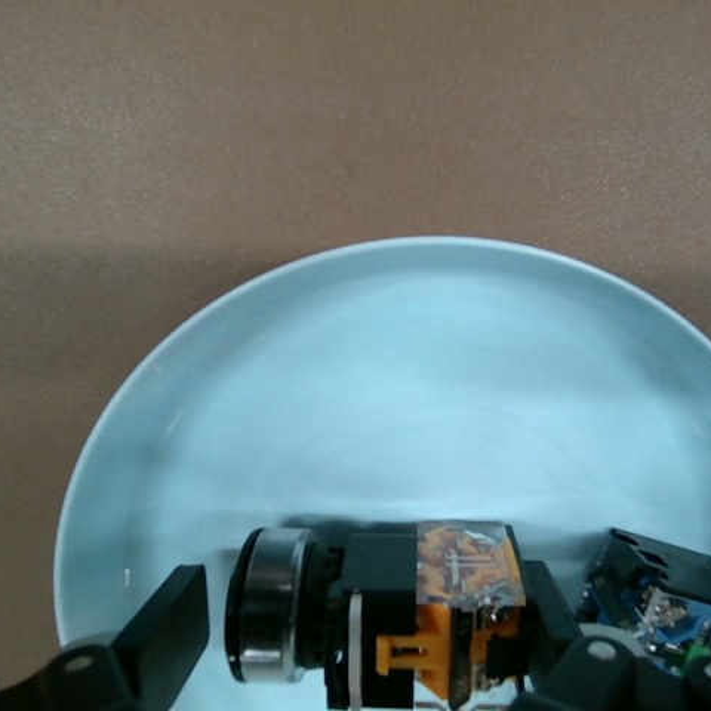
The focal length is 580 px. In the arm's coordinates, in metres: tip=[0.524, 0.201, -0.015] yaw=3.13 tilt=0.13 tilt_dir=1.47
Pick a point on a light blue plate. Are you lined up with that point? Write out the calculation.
Light blue plate: pixel (425, 369)
Spot straight below the gripper: (364, 579)
Offset right in the picture ≈ 0.017 m
Offset up in the picture ≈ 0.062 m
Picture right, in the arm's axes = (cos(yaw), sin(yaw)) = (cos(3.13), sin(3.13)) = (-1.000, 0.012)
Picture up, in the arm's axes = (-sin(yaw), cos(yaw)) = (-0.012, -1.000)
Move = offset right × picture right + offset up × picture up = 0.017 × (-1.000, 0.012) + 0.062 × (-0.012, -1.000) = (-0.018, -0.062) m
Goal = tip + move = (0.524, 0.201) + (-0.018, -0.062) = (0.506, 0.139) m
Length of the move = √((-0.018)² + (-0.062)²) = 0.065 m
Lined up (within 0.02 m)? 0.065 ≥ 0.02, so no
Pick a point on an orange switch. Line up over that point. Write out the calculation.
Orange switch: pixel (424, 612)
Spot straight below the gripper: (364, 579)
Offset right in the picture ≈ 0.016 m
Offset up in the picture ≈ 0.017 m, after correcting for the viewing angle (in raw pixels, the point is below the landing spot)
Picture right, in the arm's axes = (cos(yaw), sin(yaw)) = (cos(3.13), sin(3.13)) = (-1.000, 0.012)
Picture up, in the arm's axes = (-sin(yaw), cos(yaw)) = (-0.012, -1.000)
Move = offset right × picture right + offset up × picture up = 0.016 × (-1.000, 0.012) + 0.017 × (-0.012, -1.000) = (-0.016, -0.017) m
Goal = tip + move = (0.524, 0.201) + (-0.016, -0.017) = (0.508, 0.184) m
Length of the move = √((-0.016)² + (-0.017)²) = 0.023 m
Lined up before the move (within 0.02 m)? 0.023 ≥ 0.02, so no
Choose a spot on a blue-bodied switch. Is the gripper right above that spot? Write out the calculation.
Blue-bodied switch: pixel (680, 606)
Spot straight below the gripper: (364, 579)
Offset right in the picture ≈ 0.075 m
Offset up in the picture ≈ 0.012 m, after correcting for the viewing angle (in raw pixels, the point is below the landing spot)
Picture right, in the arm's axes = (cos(yaw), sin(yaw)) = (cos(3.13), sin(3.13)) = (-1.000, 0.012)
Picture up, in the arm's axes = (-sin(yaw), cos(yaw)) = (-0.012, -1.000)
Move = offset right × picture right + offset up × picture up = 0.075 × (-1.000, 0.012) + 0.012 × (-0.012, -1.000) = (-0.075, -0.011) m
Goal = tip + move = (0.524, 0.201) + (-0.075, -0.011) = (0.449, 0.190) m
Length of the move = √((-0.075)² + (-0.011)²) = 0.076 m
Lined up (within 0.02 m)? 0.076 ≥ 0.02, so no
